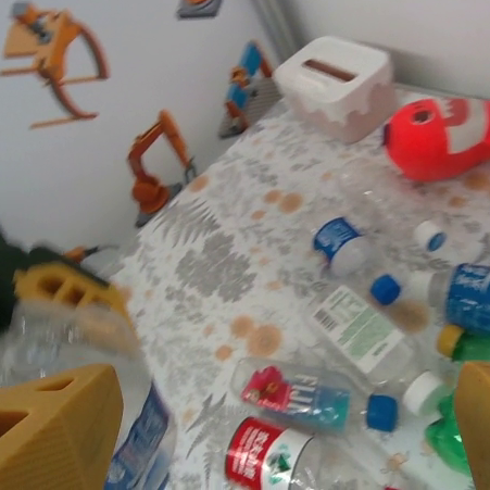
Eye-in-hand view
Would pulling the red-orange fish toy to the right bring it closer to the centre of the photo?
no
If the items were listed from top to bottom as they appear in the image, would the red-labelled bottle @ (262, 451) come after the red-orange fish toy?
yes
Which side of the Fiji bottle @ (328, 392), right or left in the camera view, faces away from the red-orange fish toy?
left
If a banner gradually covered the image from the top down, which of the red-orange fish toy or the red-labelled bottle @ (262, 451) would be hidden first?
the red-orange fish toy
